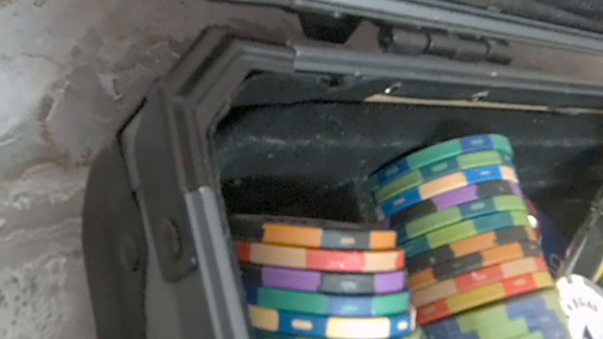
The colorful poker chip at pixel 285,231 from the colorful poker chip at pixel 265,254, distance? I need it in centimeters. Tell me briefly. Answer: Straight line: 0.5cm.
